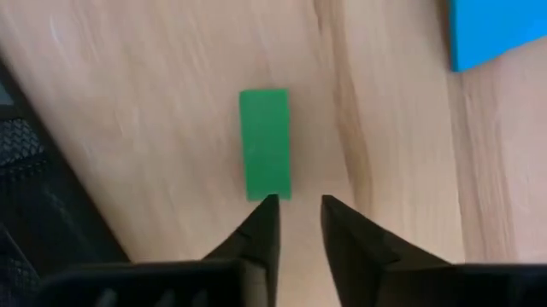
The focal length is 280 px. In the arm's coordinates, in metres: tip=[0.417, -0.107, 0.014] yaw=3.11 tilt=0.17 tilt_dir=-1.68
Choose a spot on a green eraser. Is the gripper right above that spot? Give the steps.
Green eraser: pixel (262, 102)
Spot straight below the gripper: (298, 195)
Error right in the picture ≈ -0.014 m
Error up in the picture ≈ 0.040 m
Picture right, in the arm's axes = (cos(yaw), sin(yaw)) = (cos(3.11), sin(3.11)) = (-1.000, 0.032)
Picture up, in the arm's axes = (-sin(yaw), cos(yaw)) = (-0.032, -1.000)
Move = error right × picture right + error up × picture up = -0.014 × (-1.000, 0.032) + 0.040 × (-0.032, -1.000) = (0.013, -0.040) m
Target = tip + move = (0.417, -0.107) + (0.013, -0.040) = (0.430, -0.147) m
Length of the move = √(0.013² + (-0.040)²) = 0.042 m
Lined up (within 0.02 m)? 0.042 ≥ 0.02, so no
